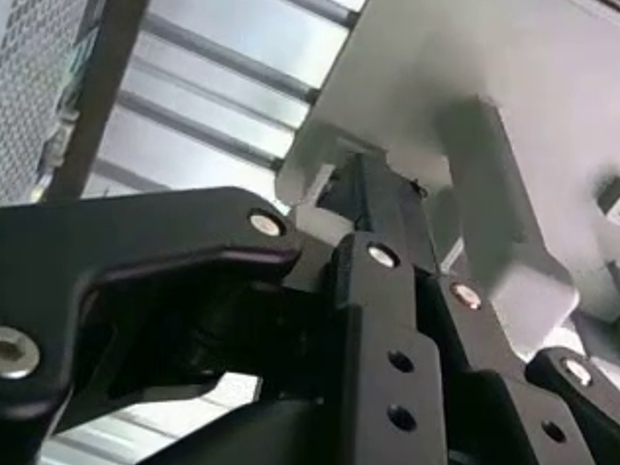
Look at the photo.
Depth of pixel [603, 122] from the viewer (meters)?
about 0.351 meters
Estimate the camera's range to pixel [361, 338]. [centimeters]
about 9.6 centimeters
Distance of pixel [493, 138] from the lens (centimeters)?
about 31.9 centimeters
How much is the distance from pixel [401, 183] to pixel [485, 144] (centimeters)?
about 16.6 centimeters
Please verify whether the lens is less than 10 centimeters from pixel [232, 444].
yep
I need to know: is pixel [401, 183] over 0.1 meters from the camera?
yep
